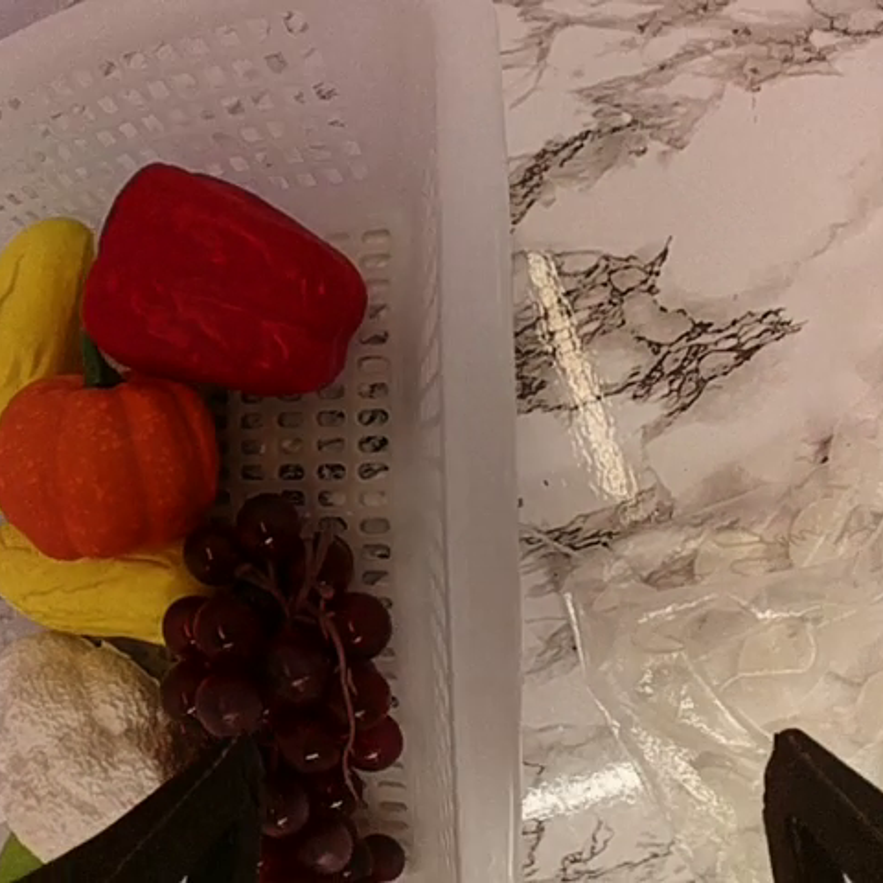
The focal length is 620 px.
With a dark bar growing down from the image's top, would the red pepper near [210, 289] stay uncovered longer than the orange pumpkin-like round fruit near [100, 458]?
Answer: no
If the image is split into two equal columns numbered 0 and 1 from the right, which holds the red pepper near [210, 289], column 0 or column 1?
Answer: column 1
